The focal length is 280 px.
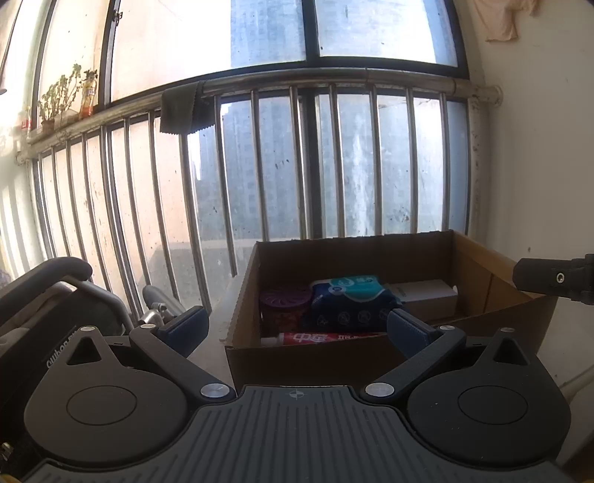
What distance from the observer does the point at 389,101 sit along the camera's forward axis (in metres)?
0.724

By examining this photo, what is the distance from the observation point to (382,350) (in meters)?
0.155

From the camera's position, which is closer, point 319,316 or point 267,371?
point 267,371

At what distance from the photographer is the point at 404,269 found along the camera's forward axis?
362mm

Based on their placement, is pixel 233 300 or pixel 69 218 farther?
pixel 69 218

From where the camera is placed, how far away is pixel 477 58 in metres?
0.658

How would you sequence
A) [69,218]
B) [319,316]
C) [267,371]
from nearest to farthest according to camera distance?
[267,371] < [319,316] < [69,218]

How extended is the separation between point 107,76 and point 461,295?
1309 millimetres

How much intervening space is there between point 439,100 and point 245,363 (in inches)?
34.04

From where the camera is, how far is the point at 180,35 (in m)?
0.737

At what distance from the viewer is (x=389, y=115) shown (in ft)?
2.418

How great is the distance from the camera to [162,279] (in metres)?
0.921

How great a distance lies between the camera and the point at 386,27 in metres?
0.691

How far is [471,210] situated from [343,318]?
732mm

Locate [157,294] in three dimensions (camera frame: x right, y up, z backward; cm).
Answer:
(-41.5, -15.6, -71.7)

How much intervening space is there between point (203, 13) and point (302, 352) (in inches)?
43.57

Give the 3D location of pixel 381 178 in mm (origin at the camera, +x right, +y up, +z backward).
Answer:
(236, 180, -768)

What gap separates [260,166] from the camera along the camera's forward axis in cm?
77.5

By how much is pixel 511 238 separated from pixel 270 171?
0.793m

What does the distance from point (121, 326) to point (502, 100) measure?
1172 mm

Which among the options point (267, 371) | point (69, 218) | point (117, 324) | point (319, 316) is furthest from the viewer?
point (69, 218)

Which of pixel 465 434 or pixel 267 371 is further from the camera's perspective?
pixel 267 371

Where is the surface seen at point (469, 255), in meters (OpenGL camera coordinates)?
(0.225, -0.021, -0.317)
